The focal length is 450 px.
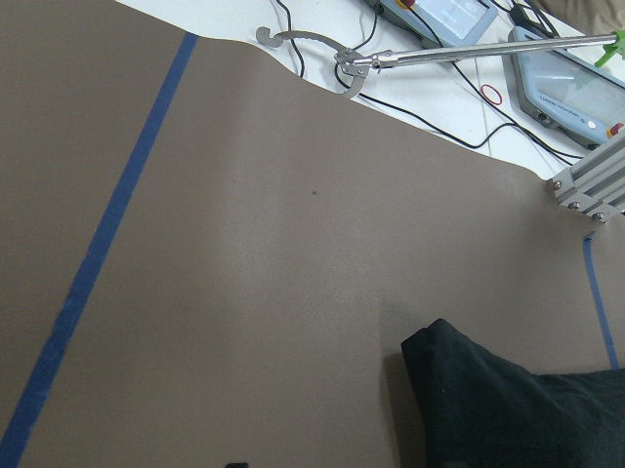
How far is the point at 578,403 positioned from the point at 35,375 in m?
0.35

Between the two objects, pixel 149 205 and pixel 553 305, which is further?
pixel 553 305

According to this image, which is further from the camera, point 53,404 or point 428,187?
point 428,187

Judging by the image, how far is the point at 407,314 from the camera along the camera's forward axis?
0.32 m

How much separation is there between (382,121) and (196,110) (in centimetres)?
16.8

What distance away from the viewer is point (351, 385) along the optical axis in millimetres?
273

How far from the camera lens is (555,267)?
404 mm

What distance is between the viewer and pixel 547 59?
81.2cm

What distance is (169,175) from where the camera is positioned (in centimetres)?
29.3

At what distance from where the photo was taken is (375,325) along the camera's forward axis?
0.30 m

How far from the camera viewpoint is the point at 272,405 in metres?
0.25

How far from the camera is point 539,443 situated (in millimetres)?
301

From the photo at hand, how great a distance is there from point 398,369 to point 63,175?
0.24 metres

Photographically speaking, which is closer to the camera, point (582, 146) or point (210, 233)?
point (210, 233)

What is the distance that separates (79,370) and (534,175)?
1.414ft

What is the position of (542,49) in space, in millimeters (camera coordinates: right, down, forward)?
(387, -316, 763)

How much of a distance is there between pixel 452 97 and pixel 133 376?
1.994 ft

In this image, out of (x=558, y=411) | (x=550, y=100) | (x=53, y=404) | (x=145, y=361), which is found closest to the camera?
(x=53, y=404)

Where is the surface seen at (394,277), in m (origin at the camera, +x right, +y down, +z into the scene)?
(0.058, 0.029, 0.327)

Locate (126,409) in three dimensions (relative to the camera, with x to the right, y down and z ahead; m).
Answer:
(-0.090, 0.084, 0.220)

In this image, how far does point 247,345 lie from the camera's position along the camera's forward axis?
0.26 meters

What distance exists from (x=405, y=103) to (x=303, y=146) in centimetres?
32.2

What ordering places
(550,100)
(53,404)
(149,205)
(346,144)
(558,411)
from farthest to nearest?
(550,100), (346,144), (558,411), (149,205), (53,404)
